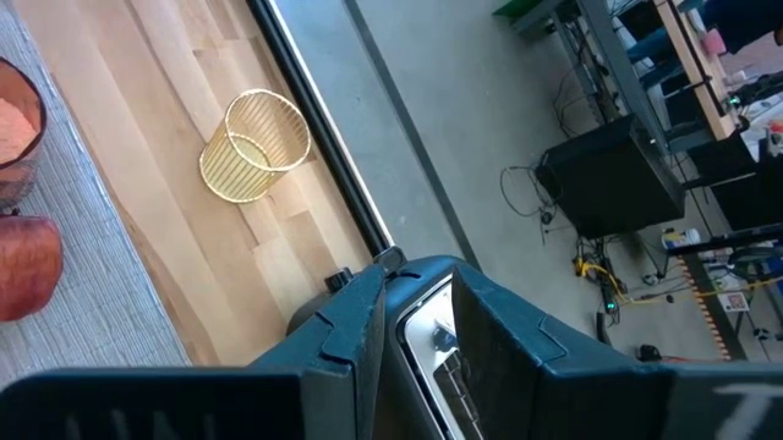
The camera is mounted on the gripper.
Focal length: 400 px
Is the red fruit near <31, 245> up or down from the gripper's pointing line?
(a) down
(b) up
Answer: a
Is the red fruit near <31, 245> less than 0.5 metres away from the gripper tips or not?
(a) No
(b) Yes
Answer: b
